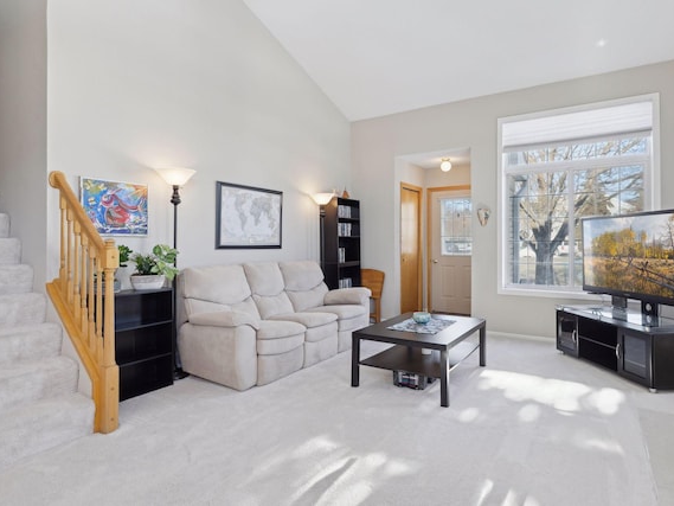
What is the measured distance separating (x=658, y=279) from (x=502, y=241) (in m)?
1.83

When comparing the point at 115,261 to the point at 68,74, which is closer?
the point at 115,261

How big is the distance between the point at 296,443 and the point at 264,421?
1.29ft

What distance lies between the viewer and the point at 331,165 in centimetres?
623

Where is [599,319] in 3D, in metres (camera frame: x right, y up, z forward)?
(2.35, -0.59, 3.98)

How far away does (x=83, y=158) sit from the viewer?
3.33 metres

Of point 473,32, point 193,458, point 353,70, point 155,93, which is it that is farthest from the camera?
point 353,70

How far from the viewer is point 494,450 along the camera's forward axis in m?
2.44

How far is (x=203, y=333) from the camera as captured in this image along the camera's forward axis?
3.61m

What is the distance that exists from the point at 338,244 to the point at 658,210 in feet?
11.2

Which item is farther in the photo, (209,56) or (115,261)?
(209,56)

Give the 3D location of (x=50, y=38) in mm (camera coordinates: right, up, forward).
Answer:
(-2074, 1550, 3128)

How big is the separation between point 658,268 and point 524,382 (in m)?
1.53

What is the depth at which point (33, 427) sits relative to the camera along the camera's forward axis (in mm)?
2368

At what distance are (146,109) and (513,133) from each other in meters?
4.19

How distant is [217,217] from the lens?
445 cm

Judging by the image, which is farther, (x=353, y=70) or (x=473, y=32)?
(x=353, y=70)

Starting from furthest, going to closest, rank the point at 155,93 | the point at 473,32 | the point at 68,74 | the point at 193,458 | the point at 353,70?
the point at 353,70
the point at 473,32
the point at 155,93
the point at 68,74
the point at 193,458

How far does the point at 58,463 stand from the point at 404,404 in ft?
6.94

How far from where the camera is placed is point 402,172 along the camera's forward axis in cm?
649

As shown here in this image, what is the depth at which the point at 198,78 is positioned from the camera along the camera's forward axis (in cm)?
428

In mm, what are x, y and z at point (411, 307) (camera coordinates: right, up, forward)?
(1172, -859, 6947)

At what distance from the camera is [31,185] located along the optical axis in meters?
3.18
